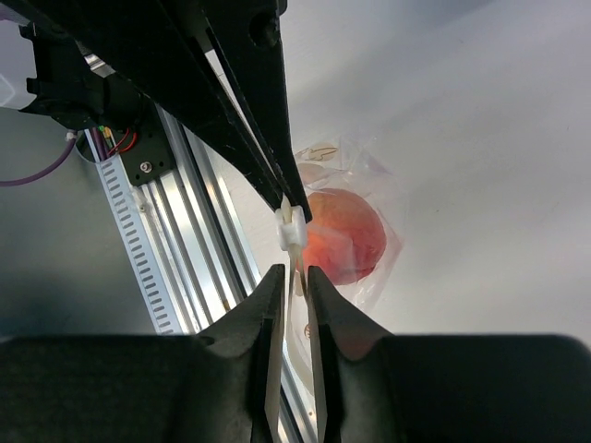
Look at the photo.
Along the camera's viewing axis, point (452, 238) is 37 cm out.
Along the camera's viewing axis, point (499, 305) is 36 cm out.
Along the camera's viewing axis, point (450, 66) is 36 cm out.
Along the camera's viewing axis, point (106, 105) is 39 cm out.
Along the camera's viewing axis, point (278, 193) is 13 cm out.
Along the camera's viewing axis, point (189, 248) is 46 cm out.
